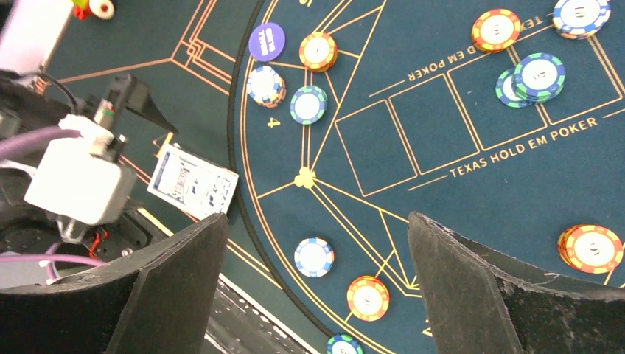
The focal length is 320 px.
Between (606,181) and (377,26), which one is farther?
(377,26)

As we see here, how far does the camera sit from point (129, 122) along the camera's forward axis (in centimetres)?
44.4

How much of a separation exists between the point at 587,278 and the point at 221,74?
44.2cm

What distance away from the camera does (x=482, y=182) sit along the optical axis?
1.017ft

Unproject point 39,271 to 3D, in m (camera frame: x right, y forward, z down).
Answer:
(-0.408, 0.462, 0.131)

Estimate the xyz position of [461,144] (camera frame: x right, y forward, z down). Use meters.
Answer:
(0.142, 0.318, -0.036)

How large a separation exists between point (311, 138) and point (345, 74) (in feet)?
0.262

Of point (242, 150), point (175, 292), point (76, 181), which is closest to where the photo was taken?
point (175, 292)

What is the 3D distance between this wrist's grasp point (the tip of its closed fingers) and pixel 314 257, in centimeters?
19.5

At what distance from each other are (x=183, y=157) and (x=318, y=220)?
0.601ft

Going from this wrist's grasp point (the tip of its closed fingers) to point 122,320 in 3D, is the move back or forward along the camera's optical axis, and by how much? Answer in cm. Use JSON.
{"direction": "back", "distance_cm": 7.5}

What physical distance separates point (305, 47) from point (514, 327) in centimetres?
34.0

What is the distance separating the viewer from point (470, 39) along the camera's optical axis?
1.053 ft

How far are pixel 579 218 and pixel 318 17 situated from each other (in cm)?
33.6

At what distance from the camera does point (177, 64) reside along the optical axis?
16.78 inches

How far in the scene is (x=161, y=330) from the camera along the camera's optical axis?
9.1 cm

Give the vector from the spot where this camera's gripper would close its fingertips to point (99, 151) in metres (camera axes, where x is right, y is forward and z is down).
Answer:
(-0.137, 0.053, -0.045)

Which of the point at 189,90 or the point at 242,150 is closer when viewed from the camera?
the point at 242,150

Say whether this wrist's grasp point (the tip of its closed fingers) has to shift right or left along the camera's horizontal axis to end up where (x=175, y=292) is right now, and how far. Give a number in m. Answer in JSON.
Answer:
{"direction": "left", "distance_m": 0.042}

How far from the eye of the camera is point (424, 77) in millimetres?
332

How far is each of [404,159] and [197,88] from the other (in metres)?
0.277

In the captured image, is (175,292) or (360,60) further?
(360,60)

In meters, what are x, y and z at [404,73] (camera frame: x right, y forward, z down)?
(0.092, 0.338, -0.114)

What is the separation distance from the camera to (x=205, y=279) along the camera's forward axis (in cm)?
12.3

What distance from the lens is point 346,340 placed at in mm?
333

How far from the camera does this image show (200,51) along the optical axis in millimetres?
417

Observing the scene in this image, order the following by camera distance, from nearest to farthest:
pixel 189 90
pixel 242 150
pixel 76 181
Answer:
pixel 76 181
pixel 242 150
pixel 189 90
